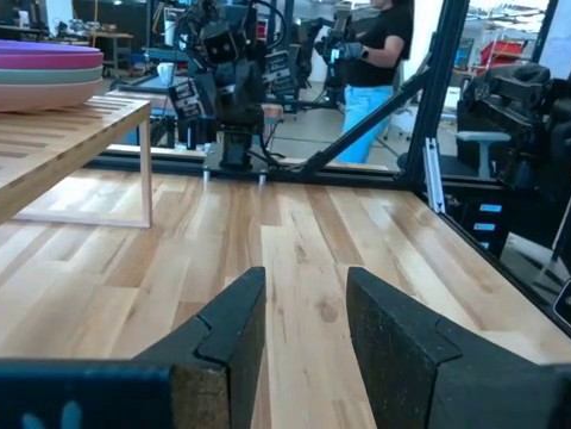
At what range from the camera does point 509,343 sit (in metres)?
0.381

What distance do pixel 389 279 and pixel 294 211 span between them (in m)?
0.218

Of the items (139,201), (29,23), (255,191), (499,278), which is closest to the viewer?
(499,278)

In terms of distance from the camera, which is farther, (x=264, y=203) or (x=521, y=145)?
(x=521, y=145)

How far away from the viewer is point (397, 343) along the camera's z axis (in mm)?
73

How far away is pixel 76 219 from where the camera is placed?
525 millimetres

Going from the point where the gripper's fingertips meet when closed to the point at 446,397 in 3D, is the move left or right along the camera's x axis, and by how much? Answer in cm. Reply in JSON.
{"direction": "right", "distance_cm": 1.7}

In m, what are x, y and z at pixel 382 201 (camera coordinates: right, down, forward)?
(0.180, -0.023, 0.725)

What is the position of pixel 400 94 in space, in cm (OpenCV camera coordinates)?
(21.4, -22.4, 72.6)

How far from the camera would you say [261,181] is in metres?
0.753

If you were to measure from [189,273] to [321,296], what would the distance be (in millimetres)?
151

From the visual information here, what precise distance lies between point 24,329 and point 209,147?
57.7 centimetres

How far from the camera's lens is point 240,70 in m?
0.547

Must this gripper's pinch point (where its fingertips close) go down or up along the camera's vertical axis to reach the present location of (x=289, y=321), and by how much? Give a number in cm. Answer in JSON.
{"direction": "down", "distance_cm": 8.5}

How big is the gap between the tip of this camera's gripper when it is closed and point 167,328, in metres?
0.283

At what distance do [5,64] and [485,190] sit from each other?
82.3cm

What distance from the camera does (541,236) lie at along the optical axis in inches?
103.24

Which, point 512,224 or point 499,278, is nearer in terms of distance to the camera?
point 499,278

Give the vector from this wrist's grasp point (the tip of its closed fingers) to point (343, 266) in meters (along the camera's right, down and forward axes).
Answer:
(0.065, 0.046, 0.380)

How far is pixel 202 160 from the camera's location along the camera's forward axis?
2.597 ft

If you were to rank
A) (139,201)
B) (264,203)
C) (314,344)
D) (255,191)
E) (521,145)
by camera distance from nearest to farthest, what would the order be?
(314,344) → (139,201) → (264,203) → (255,191) → (521,145)

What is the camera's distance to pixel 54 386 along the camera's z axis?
34 mm

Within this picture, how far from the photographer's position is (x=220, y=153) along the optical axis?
814mm

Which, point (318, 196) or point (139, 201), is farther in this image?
point (318, 196)

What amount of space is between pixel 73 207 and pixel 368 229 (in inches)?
17.50

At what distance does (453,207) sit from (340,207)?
304 millimetres

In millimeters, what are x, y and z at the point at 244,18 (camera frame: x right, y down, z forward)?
(-62, -296, 580)
